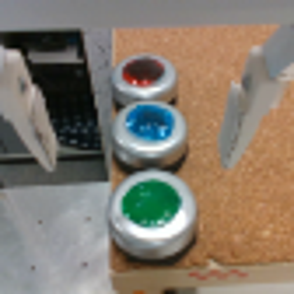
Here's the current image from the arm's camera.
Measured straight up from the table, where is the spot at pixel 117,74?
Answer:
roughly 3.8 cm
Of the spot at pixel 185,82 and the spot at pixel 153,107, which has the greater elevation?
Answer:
the spot at pixel 153,107
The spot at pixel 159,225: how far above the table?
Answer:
roughly 3.7 cm
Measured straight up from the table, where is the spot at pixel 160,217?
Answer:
roughly 4.0 cm
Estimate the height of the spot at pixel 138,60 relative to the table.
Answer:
roughly 4.0 cm
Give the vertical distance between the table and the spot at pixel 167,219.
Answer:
roughly 3.9 cm
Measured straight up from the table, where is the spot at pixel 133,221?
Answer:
roughly 3.7 cm
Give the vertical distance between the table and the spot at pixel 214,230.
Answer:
roughly 0.0 cm
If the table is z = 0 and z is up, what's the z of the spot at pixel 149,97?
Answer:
roughly 3.3 cm
